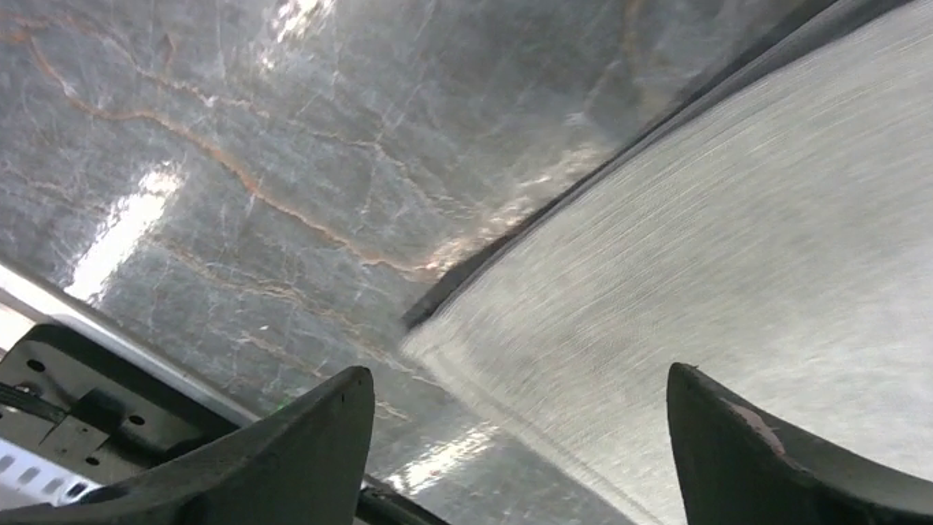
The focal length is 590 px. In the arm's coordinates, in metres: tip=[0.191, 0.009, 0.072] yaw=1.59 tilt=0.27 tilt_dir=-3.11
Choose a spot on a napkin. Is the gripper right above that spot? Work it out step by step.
Napkin: pixel (811, 249)
Where the gripper would land: (518, 249)
Error right in the image ≈ 0.102 m
Error up in the image ≈ 0.000 m
Image right, in the arm's axes = (cos(yaw), sin(yaw)) = (cos(1.59), sin(1.59)) = (-0.019, 1.000)
Image up, in the arm's axes = (-sin(yaw), cos(yaw)) = (-1.000, -0.019)
Move = error right × image right + error up × image up = 0.102 × (-0.019, 1.000) + 0.000 × (-1.000, -0.019) = (-0.002, 0.102) m
Target = tip + move = (0.191, 0.009) + (-0.002, 0.102) = (0.189, 0.111) m
Length of the move = √((-0.002)² + 0.102²) = 0.102 m
Lined up (within 0.02 m)? 0.102 ≥ 0.02, so no
